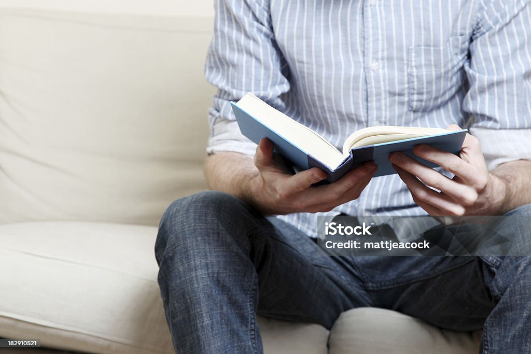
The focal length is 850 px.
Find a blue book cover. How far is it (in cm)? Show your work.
Pixel: (355, 153)
Edge pixels: (242, 132), (457, 153)
Apparent size = sqrt((457 - 242)^2 + (153 - 132)^2) = 216 px
Actual size ≈ 25.0 cm
Distance from the camera = focal length * actual size / apparent size = 850 * 25.0 / 216 = 98.4 cm
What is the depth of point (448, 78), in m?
1.350
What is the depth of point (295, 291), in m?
1.205
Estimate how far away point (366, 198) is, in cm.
134.1
